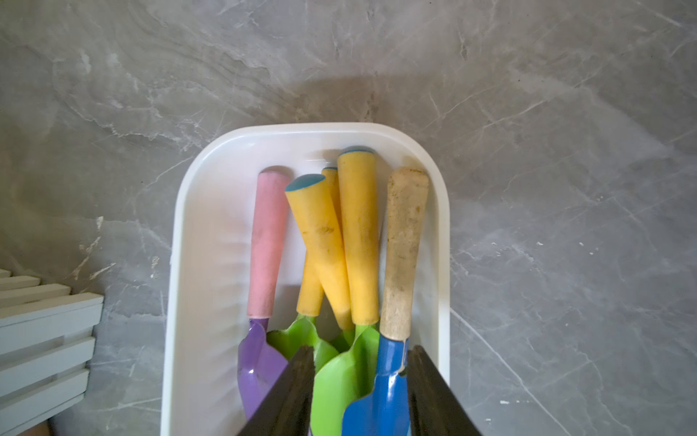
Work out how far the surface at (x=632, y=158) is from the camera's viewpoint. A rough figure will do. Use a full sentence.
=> The surface at (x=632, y=158) has a depth from the camera of 183 mm.
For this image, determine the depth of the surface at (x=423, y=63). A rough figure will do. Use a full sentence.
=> Seen from the camera, the surface at (x=423, y=63) lies at a depth of 206 mm.
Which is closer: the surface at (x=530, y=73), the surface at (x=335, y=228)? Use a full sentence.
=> Out of the surface at (x=530, y=73) and the surface at (x=335, y=228), closest to the camera is the surface at (x=335, y=228).
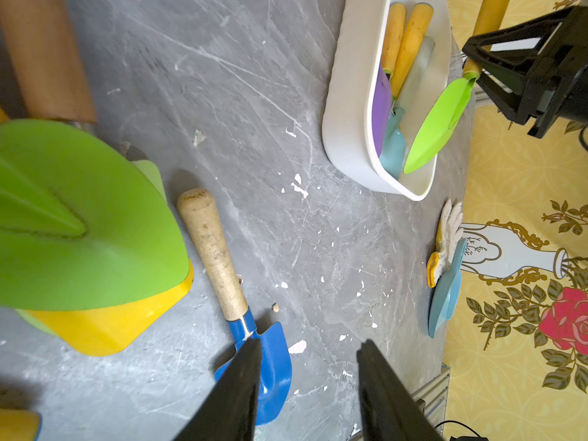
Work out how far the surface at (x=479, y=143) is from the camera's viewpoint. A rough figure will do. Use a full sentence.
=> The surface at (x=479, y=143) has a depth from the camera of 694 mm.
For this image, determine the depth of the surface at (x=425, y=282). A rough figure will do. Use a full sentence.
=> Seen from the camera, the surface at (x=425, y=282) lies at a depth of 490 mm.
